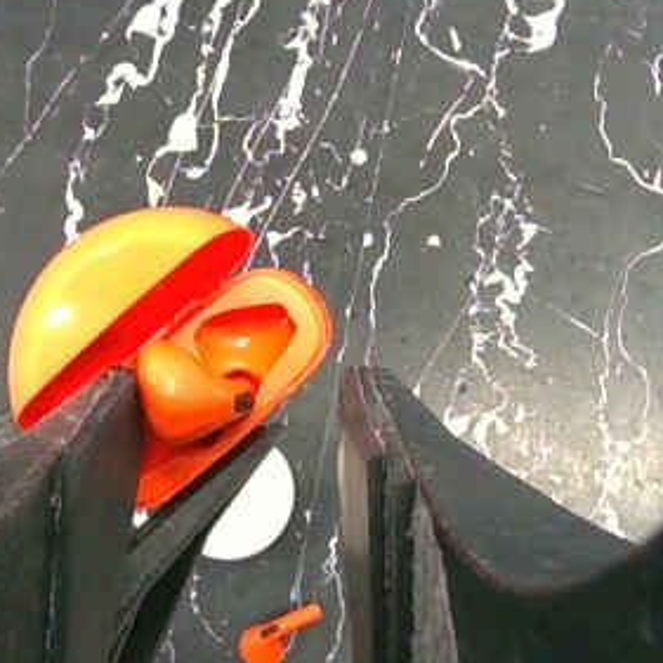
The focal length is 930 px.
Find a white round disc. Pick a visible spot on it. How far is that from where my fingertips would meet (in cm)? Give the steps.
Where the fingertips would meet: at (239, 384), depth ≈ 14.9 cm
White round disc: at (258, 513), depth ≈ 35.0 cm
Forward = object depth - fingertip depth = 35.0 - 14.9 = 20.1 cm
Right of the fingertips ≈ -0.4 cm
Down from the fingertips ≈ 7.1 cm
Distance = sqrt(forward^2 + right^2 + down^2) = sqrt(20.1^2 + (-0.4)^2 + 7.1^2) = 21.3 cm
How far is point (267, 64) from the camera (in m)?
0.410
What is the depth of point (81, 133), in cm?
42.4
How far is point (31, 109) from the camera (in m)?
0.433
